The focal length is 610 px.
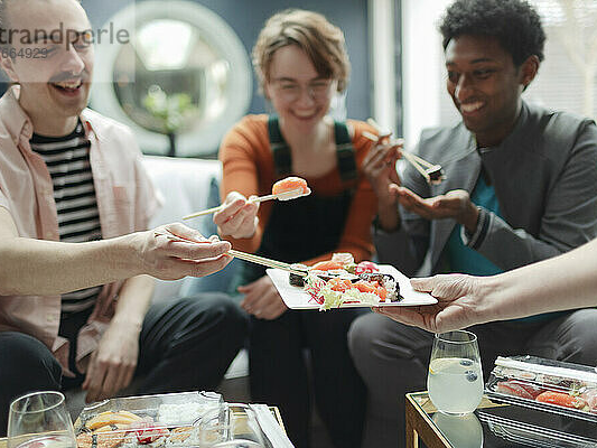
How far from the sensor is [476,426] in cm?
111

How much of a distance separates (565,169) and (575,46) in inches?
52.0

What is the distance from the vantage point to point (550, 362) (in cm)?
124

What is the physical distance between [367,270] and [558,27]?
1.84 metres

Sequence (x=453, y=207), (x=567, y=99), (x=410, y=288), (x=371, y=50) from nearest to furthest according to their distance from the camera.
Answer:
(x=410, y=288)
(x=453, y=207)
(x=567, y=99)
(x=371, y=50)

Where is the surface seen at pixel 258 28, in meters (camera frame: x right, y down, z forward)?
(-0.21, -1.03, 3.24)

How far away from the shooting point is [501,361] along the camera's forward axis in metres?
1.25

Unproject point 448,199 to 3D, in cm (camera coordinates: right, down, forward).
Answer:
(39, -6, 158)

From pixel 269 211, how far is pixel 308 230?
0.14 meters

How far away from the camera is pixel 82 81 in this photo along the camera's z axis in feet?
4.87

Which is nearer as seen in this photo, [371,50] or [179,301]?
[179,301]

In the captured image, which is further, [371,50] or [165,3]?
[371,50]

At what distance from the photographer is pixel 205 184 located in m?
2.22

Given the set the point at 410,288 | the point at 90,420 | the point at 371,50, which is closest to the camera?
the point at 90,420

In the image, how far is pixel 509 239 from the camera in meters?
1.57

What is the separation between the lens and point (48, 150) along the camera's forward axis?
1.53m

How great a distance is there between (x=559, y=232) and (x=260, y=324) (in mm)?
866

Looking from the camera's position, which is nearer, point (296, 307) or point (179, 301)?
point (296, 307)

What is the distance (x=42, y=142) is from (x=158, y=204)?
386 millimetres

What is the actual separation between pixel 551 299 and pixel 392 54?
2.87m

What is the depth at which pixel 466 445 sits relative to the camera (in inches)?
41.6

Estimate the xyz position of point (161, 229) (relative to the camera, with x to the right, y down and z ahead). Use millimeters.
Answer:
(-276, 10, 1245)

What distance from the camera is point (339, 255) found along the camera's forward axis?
1546mm
